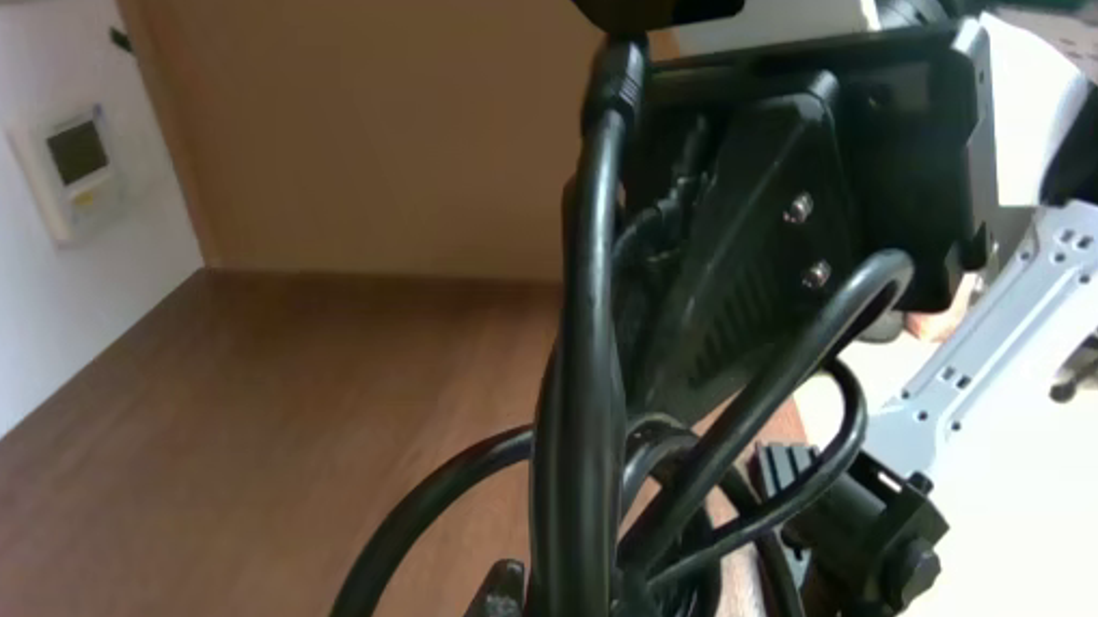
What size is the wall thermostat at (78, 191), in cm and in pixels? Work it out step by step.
Physical size ≈ 12.3 cm
Endpoints: (54, 119), (92, 231)
Size in pixels = √((92 - 54)² + (231 - 119)²) = 118 px
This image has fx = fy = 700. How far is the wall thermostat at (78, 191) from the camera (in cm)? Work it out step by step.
Depth = focal length · physical size / size in pixels = 700 · 12.3 / 118 = 73.0 cm
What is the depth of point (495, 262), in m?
0.989
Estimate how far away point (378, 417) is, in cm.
73.1
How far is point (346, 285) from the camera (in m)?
0.976
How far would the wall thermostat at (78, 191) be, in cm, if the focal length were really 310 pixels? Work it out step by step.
Depth = focal length · physical size / size in pixels = 310 · 12.3 / 118 = 32.3 cm
